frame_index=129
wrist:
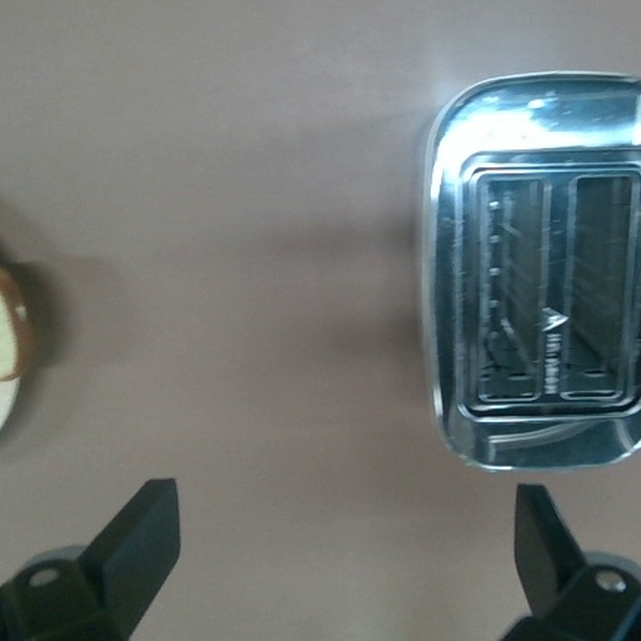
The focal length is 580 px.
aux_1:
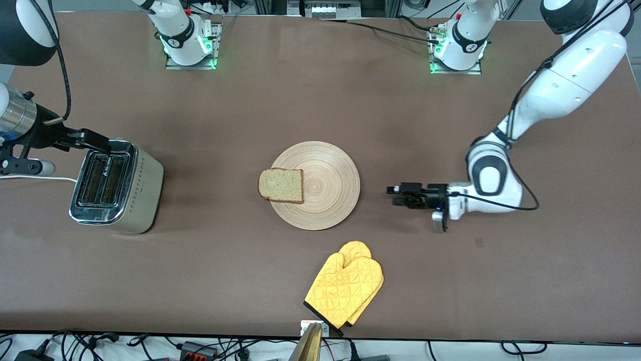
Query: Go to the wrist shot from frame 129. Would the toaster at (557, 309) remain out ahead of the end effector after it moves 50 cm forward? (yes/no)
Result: No
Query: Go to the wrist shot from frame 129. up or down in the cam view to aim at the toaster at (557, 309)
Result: up
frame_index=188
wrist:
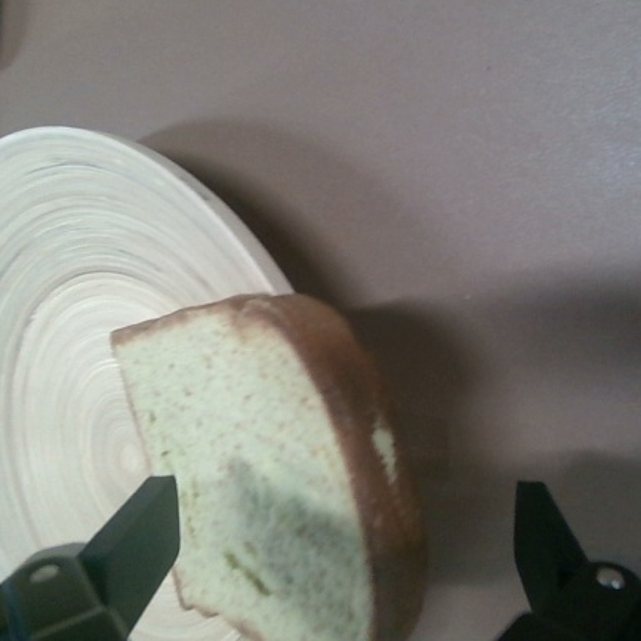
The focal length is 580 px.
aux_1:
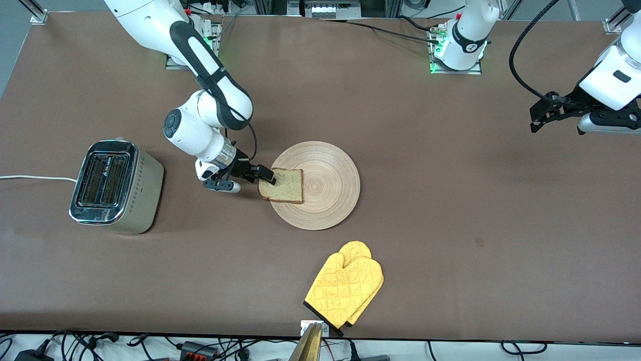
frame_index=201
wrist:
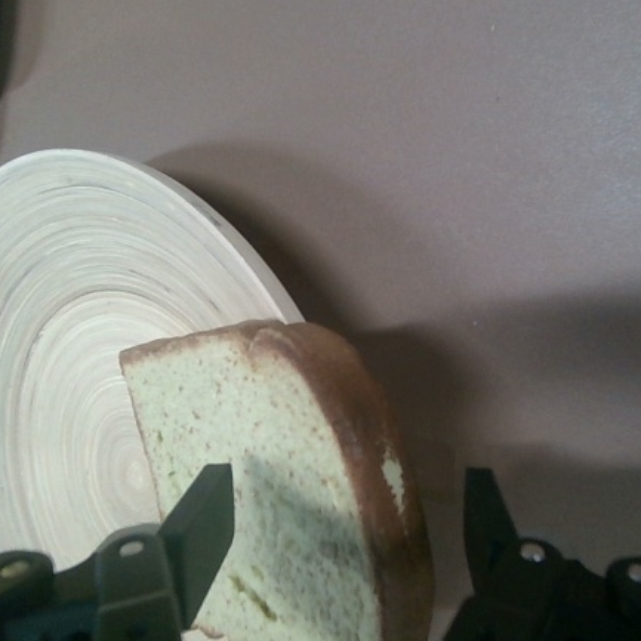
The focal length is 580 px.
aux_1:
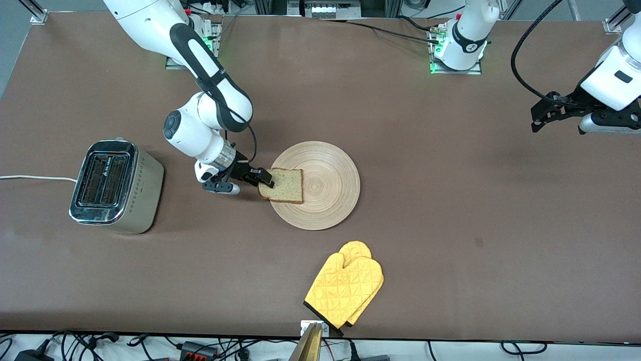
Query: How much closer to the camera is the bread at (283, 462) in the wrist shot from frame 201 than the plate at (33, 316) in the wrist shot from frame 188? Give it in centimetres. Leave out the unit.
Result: 12.5
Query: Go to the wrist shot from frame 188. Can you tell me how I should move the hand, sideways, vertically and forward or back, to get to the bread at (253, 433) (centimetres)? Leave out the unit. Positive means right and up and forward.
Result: (-2.8, 1.9, 0.1)
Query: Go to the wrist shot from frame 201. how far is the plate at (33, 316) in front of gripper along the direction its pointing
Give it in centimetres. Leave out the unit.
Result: 12.3
